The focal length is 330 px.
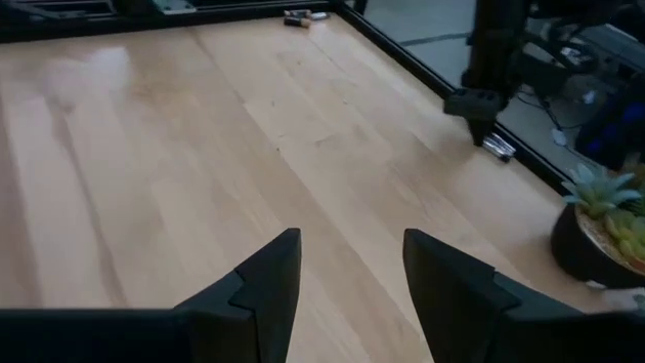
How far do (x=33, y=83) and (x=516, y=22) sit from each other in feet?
1.806

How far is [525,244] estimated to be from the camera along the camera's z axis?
364 mm

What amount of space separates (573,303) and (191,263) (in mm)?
368

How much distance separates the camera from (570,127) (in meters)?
2.250

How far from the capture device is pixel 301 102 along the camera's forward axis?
0.455 m

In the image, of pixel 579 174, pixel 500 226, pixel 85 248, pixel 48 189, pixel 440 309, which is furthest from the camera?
pixel 500 226

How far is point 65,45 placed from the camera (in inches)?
17.20

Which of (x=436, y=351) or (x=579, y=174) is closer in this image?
(x=436, y=351)

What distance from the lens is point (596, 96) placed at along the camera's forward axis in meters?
2.304

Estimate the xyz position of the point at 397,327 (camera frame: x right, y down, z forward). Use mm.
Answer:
(63, 123, 277)

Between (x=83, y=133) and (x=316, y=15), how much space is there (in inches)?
18.05

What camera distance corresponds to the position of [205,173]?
34.4cm

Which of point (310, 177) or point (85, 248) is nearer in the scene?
point (85, 248)

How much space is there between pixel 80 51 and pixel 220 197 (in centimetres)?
30.7

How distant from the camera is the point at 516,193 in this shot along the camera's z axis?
417 mm

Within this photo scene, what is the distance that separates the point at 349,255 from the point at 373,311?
0.177 feet

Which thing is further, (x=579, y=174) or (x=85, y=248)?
(x=579, y=174)

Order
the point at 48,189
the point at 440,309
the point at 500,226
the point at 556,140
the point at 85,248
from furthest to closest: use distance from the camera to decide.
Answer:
the point at 556,140, the point at 500,226, the point at 48,189, the point at 85,248, the point at 440,309

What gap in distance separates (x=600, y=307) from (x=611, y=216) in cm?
9.7

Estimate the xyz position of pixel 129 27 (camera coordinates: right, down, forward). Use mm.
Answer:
(-284, -227, 482)

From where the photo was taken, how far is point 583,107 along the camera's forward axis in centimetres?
246.2

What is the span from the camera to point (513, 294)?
6.3 centimetres

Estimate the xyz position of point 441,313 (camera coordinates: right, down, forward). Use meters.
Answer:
(0.029, 0.032, 0.079)
